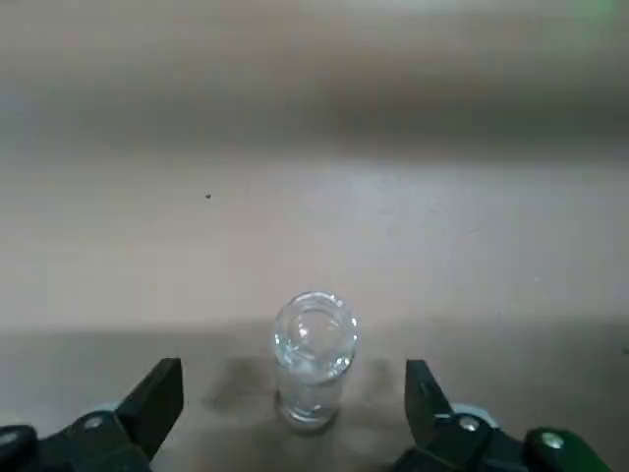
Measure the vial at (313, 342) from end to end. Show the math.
Physical size ~ 5.9 cm
Opposite edges: (298, 430), (322, 292)
Apparent size = sqrt((322 - 298)**2 + (430 - 292)**2) = 140 px
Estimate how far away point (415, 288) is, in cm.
19.4
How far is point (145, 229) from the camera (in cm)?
21.1
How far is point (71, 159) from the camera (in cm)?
24.0
